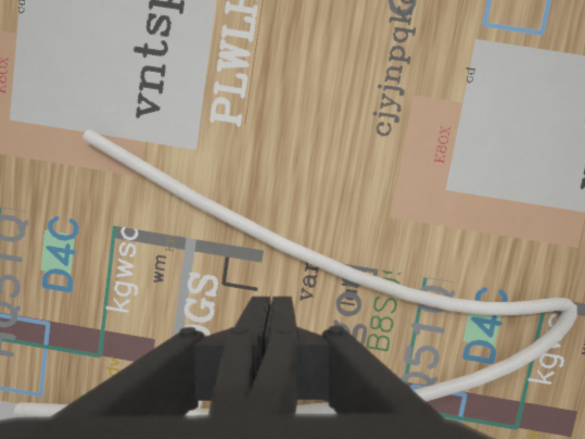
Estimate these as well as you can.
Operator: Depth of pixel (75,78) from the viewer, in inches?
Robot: Its depth is about 7.0 in.
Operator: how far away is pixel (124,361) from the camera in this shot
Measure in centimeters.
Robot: The depth is 18.5 cm.
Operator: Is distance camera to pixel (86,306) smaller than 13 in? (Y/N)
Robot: Y.
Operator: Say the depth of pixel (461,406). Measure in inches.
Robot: 7.0 in.
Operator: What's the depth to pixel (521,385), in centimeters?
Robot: Its depth is about 17.6 cm.
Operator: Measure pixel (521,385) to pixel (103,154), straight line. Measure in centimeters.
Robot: About 22.4 cm apart.
